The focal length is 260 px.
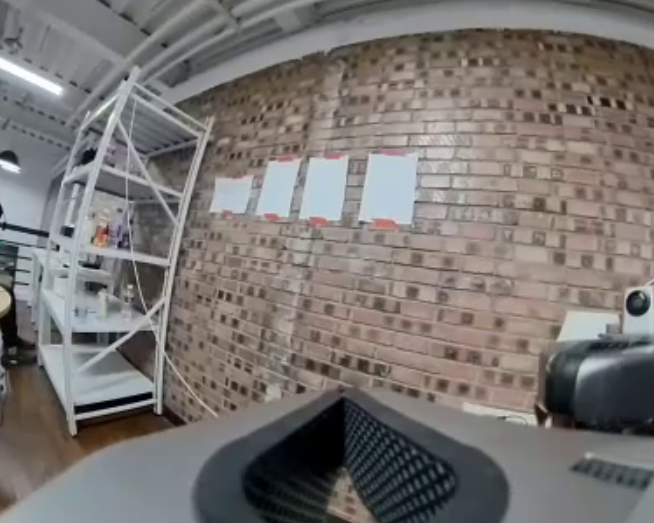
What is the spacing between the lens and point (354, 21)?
1.216m

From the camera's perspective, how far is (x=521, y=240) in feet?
2.490

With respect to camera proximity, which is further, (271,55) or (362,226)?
(271,55)

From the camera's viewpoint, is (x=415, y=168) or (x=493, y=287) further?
(x=415, y=168)

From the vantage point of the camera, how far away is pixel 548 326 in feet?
2.247

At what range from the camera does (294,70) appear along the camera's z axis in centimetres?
134.8

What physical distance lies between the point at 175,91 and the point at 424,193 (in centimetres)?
249.8

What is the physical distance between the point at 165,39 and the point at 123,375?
2.472m

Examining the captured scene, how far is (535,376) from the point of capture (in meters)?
0.676

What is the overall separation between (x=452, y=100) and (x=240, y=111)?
1.245 metres

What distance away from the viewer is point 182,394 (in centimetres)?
135.6

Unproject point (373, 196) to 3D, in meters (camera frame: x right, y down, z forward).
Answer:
(0.184, -0.258, 1.020)

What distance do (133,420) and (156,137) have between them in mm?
1881

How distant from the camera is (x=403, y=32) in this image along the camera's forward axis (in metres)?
1.065

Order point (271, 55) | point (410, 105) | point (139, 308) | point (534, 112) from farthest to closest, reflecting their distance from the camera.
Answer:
point (139, 308)
point (271, 55)
point (410, 105)
point (534, 112)

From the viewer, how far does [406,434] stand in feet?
0.233

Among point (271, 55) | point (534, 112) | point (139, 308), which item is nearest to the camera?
point (534, 112)

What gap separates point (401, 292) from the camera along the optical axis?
36.20 inches

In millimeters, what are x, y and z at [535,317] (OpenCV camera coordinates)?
(671, 183, 707)

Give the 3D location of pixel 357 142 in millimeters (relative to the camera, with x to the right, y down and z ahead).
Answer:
(132, -521, 1089)

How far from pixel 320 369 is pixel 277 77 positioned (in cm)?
162.5

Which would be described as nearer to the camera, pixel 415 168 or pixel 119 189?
pixel 415 168

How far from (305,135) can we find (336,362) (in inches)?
41.52
